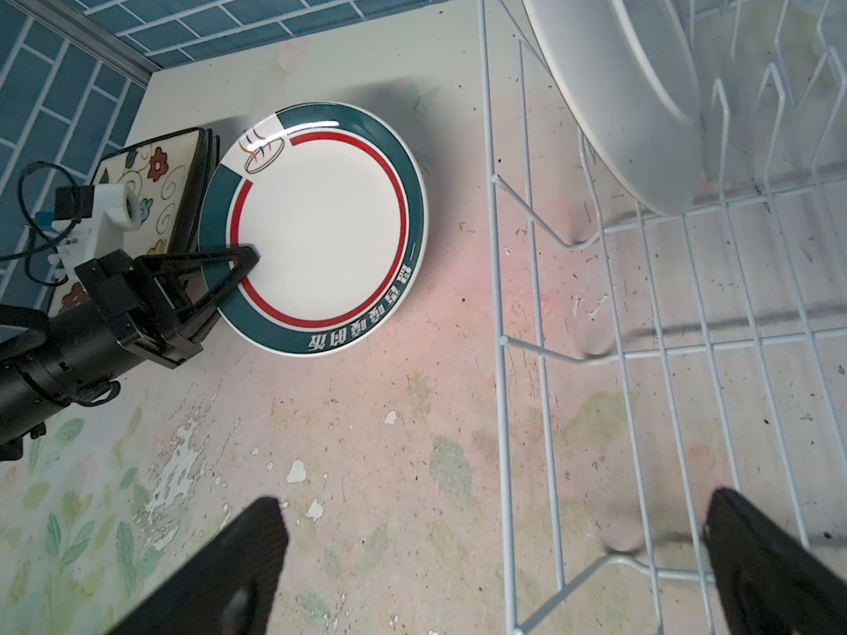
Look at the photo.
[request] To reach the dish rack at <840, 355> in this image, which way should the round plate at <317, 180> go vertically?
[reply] down
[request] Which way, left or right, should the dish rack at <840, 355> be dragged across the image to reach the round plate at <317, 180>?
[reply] left
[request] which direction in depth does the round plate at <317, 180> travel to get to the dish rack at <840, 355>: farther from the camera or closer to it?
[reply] closer
